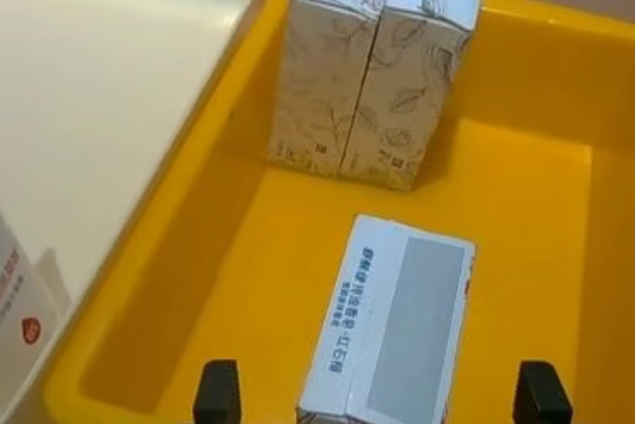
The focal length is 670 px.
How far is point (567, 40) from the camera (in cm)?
30.6
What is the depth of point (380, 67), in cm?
26.8
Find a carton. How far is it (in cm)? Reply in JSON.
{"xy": [431, 9], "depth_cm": 24.8}
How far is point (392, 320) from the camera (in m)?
0.170
